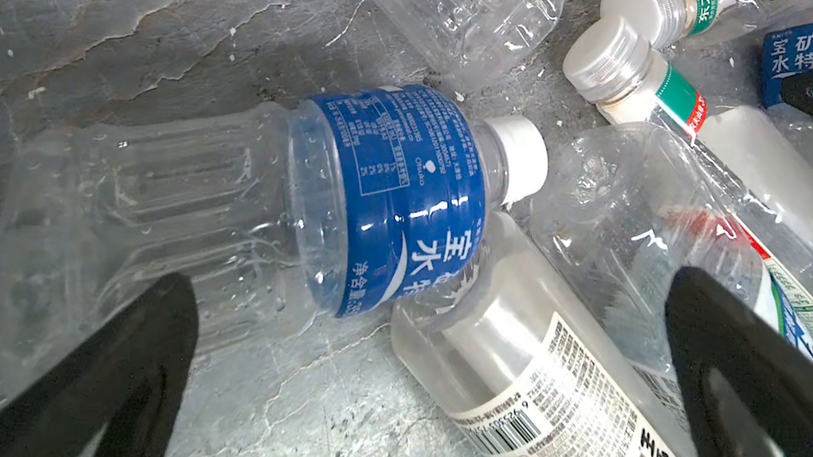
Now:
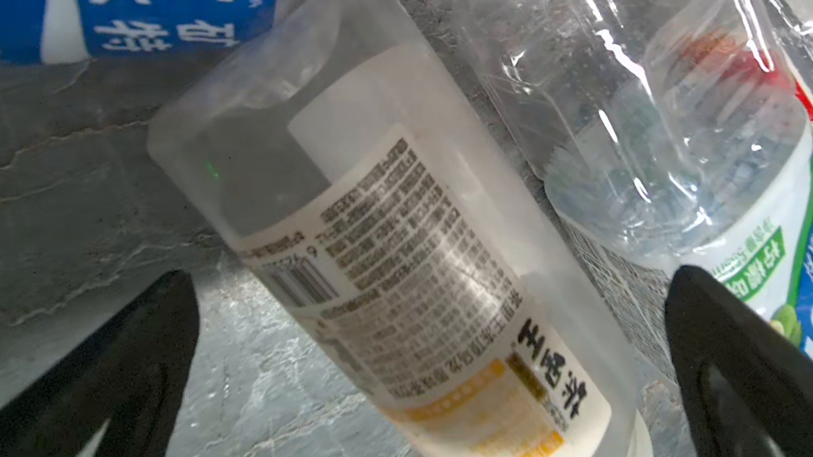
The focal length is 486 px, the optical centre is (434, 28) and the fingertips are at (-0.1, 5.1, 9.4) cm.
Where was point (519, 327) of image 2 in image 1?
[639, 435]
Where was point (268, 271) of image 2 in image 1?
[493, 426]
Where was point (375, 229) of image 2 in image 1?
[557, 382]
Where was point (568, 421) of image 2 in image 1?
out of view
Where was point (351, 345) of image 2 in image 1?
out of view
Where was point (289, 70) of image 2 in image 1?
[485, 289]
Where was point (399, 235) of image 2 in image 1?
[569, 383]
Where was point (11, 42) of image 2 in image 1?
[368, 305]
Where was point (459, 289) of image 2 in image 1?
[605, 413]
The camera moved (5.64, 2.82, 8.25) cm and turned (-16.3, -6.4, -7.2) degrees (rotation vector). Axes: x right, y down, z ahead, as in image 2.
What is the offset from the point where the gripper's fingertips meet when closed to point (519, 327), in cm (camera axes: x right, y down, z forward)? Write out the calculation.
Match in image 1: (639, 435)
Lens distortion: small, but non-square pixels can throw off triangulation
Estimated depth: about 9.9 cm
Right of the camera: about 1.7 cm
Down from the camera: about 5.7 cm
From the fingertips = (right, down, depth) - fingertips = (1.7, 5.7, 9.9) - (-0.1, 5.1, 9.4) = (1.8, 0.6, 0.5) cm
Between the fingers? yes
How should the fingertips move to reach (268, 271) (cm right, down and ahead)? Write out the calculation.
Match in image 1: (493, 426)
Lens distortion: small
With the camera's turn undone = (493, 426) rotated by (16.3, 6.4, 7.2) degrees = (500, 244)
Parallax in x = 500 - 268 = 232 px
Pixels from centre = 500 - 434 = 66 px
Depth = (focal length * move right - pixels from centre * move ahead) / parallax = (486 * 5.64 - 66 * 8.25) / 232 = (2741.04 - 544.5) / 232 = 2196.54 / 232 = 9.5 cm
Right of the camera: about -3.2 cm
Down from the camera: about 4.4 cm
From the fingertips = (right, down, depth) - fingertips = (-3.2, 4.4, 9.5) - (-0.1, 5.1, 9.4) = (-3.1, -0.7, 0.1) cm
Between the fingers? maybe
